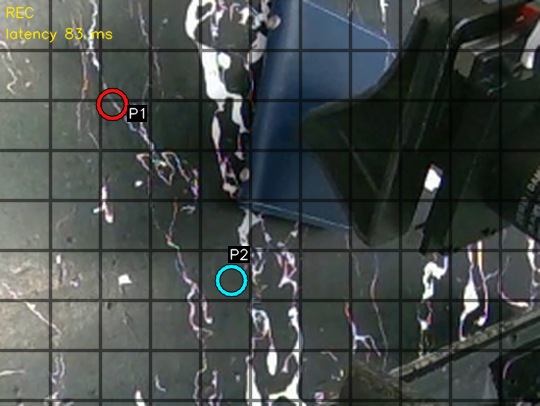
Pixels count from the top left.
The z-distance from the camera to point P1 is 326 mm.
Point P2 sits 374 mm from the camera.
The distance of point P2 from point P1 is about 104 mm.
